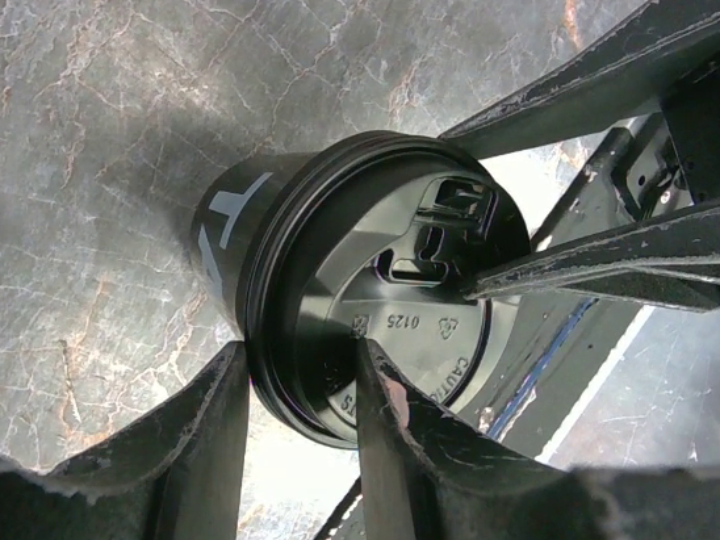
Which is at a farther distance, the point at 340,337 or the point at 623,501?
the point at 340,337

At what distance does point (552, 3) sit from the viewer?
285 mm

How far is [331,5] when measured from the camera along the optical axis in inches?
8.77

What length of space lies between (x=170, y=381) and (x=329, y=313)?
12.0 cm

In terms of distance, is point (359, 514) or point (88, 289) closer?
point (88, 289)

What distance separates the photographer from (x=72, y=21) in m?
0.175

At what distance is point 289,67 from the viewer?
220 millimetres

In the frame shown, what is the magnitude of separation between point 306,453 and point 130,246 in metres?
0.138

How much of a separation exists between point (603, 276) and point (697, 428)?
414mm

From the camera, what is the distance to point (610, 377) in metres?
0.403

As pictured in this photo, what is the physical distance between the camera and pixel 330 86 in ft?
0.761

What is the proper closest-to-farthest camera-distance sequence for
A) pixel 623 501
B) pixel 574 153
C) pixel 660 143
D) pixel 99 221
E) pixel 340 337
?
pixel 623 501 < pixel 340 337 < pixel 99 221 < pixel 574 153 < pixel 660 143

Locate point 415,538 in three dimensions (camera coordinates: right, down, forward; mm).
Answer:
(6, 29, 61)

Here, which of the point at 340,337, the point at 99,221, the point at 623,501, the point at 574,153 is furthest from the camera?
the point at 574,153

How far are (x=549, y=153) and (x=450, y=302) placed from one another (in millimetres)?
185

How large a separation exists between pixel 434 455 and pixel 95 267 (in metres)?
0.164

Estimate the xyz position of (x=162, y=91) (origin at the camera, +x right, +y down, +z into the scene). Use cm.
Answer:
(-7.0, -6.3, 19.6)

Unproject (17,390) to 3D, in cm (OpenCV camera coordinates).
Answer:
(-12.5, 4.4, 19.5)

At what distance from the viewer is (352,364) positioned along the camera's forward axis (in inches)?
5.80

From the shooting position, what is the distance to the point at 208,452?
8.1 cm

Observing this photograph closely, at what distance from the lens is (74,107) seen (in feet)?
0.596

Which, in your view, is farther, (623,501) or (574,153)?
(574,153)
